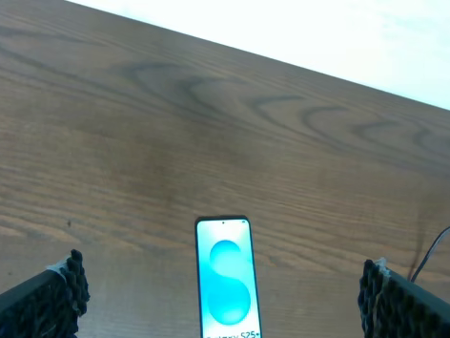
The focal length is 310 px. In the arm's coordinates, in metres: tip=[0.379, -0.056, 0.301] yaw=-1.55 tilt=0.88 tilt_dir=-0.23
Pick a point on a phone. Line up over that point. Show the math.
Phone: at (229, 309)
Going straight down, the gripper lands at: (148, 293)
Offset right in the picture ≈ 0.098 m
Offset up in the picture ≈ -0.017 m
Picture right, in the arm's axes = (cos(yaw), sin(yaw)) = (cos(-1.55), sin(-1.55)) = (0.021, -1.000)
Picture up, in the arm's axes = (-sin(yaw), cos(yaw)) = (1.000, 0.021)
Move = offset right × picture right + offset up × picture up = 0.098 × (0.021, -1.000) + (-0.017) × (1.000, 0.021) = (-0.015, -0.098) m
Target = tip + move = (0.379, -0.056) + (-0.015, -0.098) = (0.364, -0.154) m
Distance to move = √((-0.015)² + (-0.098)²) = 0.099 m
Lined up to begin with (within 0.02 m)? 0.099 ≥ 0.02, so no
